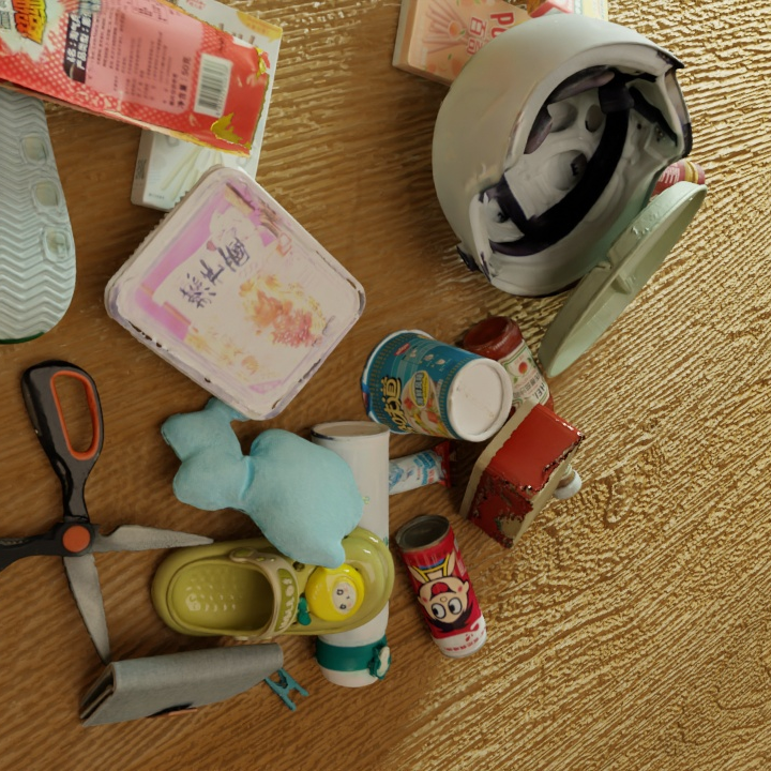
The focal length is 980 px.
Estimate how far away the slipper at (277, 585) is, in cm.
76.5
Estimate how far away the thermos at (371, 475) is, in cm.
84.3
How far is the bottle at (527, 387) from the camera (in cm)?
95.7
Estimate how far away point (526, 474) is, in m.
0.854
